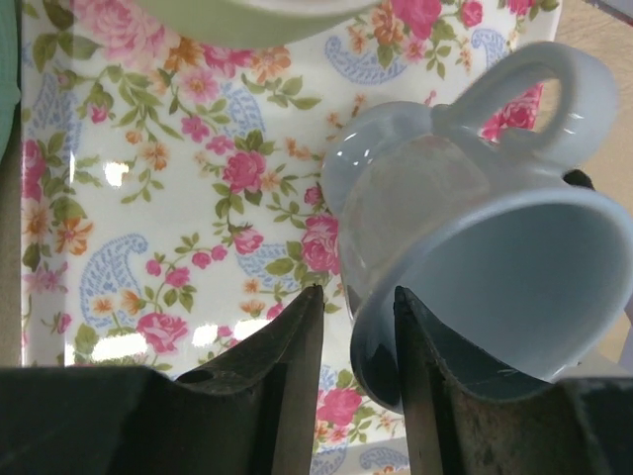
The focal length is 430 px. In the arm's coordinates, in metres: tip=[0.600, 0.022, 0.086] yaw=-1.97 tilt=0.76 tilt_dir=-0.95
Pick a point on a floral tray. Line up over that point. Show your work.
Floral tray: pixel (180, 128)
Spot straight below the gripper: (356, 319)
Gap right in the picture ≈ -0.047 m
Gap up in the picture ≈ 0.066 m
Picture right, in the arm's axes = (cos(yaw), sin(yaw)) = (cos(-1.97), sin(-1.97)) = (-0.389, -0.921)
Picture up, in the arm's axes = (-sin(yaw), cos(yaw)) = (0.921, -0.389)
Move = gap right * picture right + gap up * picture up = -0.047 * (-0.389, -0.921) + 0.066 * (0.921, -0.389) = (0.079, 0.018) m
Target = tip + move = (0.600, 0.022) + (0.079, 0.018) = (0.679, 0.040) m
Length of the move = sqrt(0.079^2 + 0.018^2) = 0.081 m
Lined up before moving (within 0.02 m)? 0.081 >= 0.02, so no
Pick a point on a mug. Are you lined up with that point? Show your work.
Mug: pixel (509, 244)
Spot straight below the gripper: (356, 319)
Gap right in the picture ≈ 0.062 m
Gap up in the picture ≈ 0.022 m
Picture right, in the arm's axes = (cos(yaw), sin(yaw)) = (cos(-1.97), sin(-1.97)) = (-0.389, -0.921)
Picture up, in the arm's axes = (-sin(yaw), cos(yaw)) = (0.921, -0.389)
Move = gap right * picture right + gap up * picture up = 0.062 * (-0.389, -0.921) + 0.022 * (0.921, -0.389) = (-0.004, -0.066) m
Target = tip + move = (0.600, 0.022) + (-0.004, -0.066) = (0.596, -0.044) m
Length of the move = sqrt((-0.004)^2 + (-0.066)^2) = 0.066 m
Lined up (within 0.02 m)? 0.066 >= 0.02, so no
